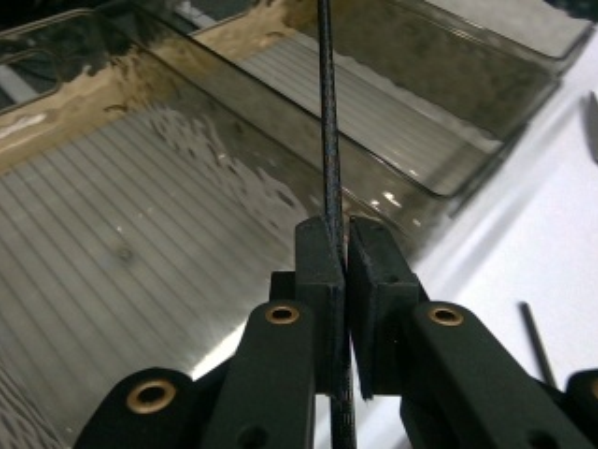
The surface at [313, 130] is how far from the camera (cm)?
22.0 cm.

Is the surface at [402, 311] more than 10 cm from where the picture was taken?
No.

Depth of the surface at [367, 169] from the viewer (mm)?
207 mm.

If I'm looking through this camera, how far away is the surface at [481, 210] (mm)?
286 mm.

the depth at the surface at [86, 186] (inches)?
10.6 in.

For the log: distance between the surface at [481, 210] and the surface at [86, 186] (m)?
0.272 m.

